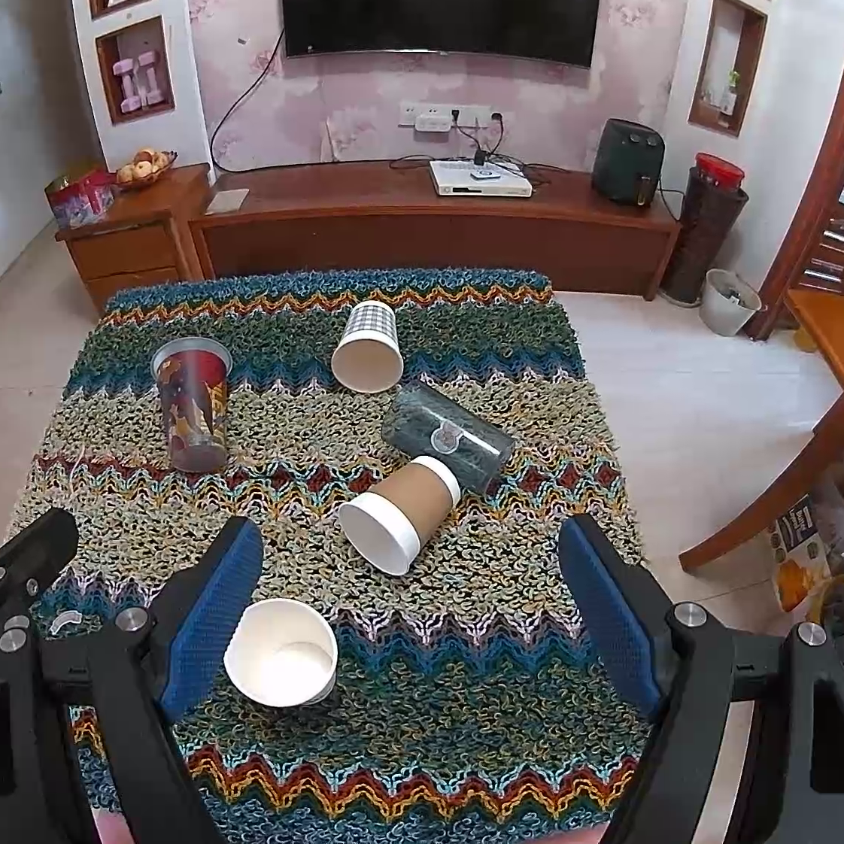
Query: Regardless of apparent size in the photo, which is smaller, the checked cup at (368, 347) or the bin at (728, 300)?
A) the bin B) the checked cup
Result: B)
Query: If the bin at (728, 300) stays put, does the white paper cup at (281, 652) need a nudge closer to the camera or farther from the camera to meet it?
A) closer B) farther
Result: B)
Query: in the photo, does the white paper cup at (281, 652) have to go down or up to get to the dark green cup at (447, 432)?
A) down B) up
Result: B)
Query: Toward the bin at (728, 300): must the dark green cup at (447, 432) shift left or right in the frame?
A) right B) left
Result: A)
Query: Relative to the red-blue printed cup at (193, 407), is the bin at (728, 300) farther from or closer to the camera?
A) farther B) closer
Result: A)
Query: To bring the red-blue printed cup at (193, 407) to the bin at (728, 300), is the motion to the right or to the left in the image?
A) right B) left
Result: A)
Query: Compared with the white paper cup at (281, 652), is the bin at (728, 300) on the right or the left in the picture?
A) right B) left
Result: A)
